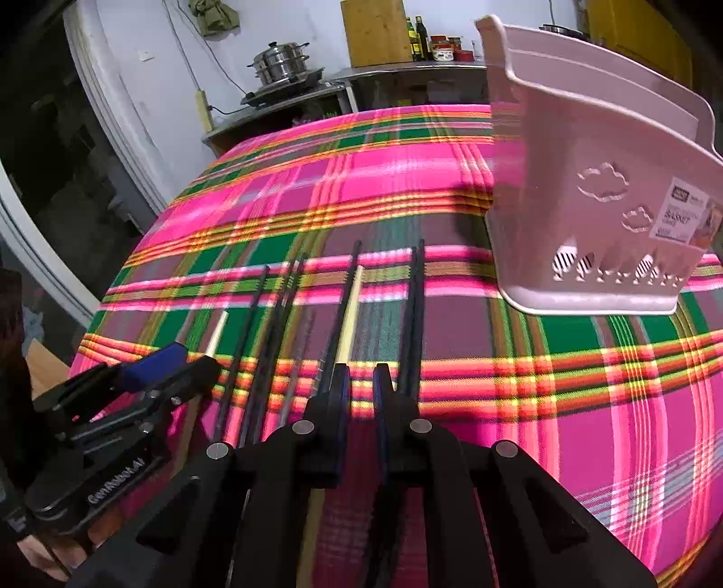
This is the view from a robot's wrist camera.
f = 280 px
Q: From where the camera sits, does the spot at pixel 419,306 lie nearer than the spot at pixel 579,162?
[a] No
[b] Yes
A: [a]
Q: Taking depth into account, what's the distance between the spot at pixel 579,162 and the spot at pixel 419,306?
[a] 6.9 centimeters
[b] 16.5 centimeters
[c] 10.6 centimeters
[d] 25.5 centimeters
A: [c]
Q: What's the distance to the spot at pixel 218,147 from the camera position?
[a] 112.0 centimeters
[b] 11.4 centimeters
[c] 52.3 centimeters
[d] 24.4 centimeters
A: [a]
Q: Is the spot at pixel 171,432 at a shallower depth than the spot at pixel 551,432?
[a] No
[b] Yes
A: [a]
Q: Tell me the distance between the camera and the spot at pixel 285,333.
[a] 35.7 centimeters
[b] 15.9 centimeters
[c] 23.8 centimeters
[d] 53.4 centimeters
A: [b]
